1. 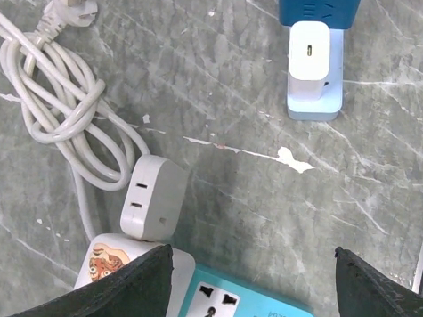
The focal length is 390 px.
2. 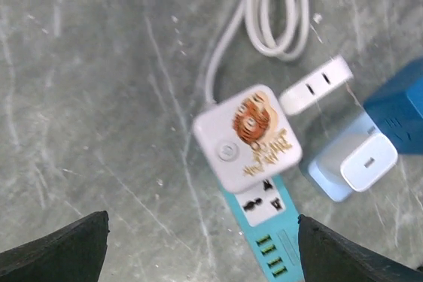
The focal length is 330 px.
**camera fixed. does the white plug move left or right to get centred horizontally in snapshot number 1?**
left

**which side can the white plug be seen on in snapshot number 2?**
right

